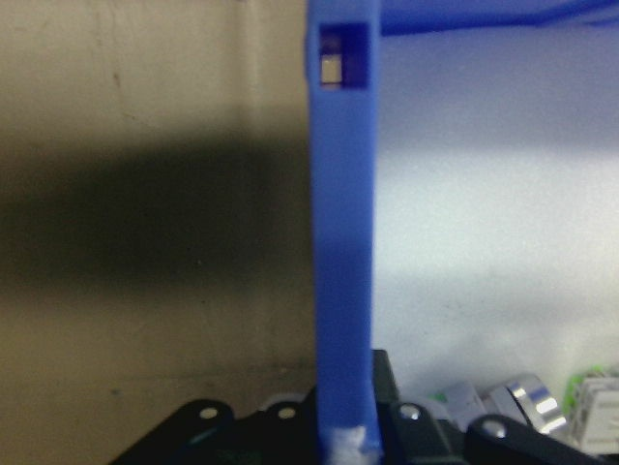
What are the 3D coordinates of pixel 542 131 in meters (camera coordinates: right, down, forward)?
(0.094, -0.042, 0.183)

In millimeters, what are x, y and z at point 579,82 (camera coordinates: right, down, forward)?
(107, -60, 179)

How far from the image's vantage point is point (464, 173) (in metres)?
0.186

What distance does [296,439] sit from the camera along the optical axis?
0.341ft

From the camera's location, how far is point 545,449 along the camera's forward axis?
9.8 centimetres

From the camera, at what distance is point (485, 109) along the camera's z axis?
7.28 inches

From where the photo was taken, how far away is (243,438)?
0.102 m

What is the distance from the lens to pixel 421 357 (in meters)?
0.211

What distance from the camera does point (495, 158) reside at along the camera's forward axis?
185mm

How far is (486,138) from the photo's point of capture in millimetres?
183

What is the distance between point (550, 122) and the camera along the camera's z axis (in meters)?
0.182

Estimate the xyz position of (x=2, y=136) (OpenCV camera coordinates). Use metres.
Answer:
(-0.121, -0.038, 0.173)
